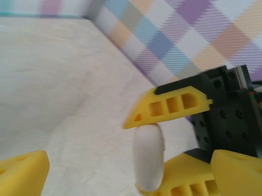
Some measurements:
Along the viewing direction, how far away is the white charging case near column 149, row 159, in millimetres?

Approximately 101 mm.

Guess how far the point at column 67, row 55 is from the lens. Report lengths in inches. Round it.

Approximately 19 in.

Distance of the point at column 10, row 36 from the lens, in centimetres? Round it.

Approximately 41 cm.

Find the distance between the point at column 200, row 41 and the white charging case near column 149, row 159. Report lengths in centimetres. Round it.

Approximately 60 cm.

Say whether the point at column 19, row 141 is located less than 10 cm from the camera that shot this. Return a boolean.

False

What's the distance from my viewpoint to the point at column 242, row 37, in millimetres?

Approximately 527 mm.

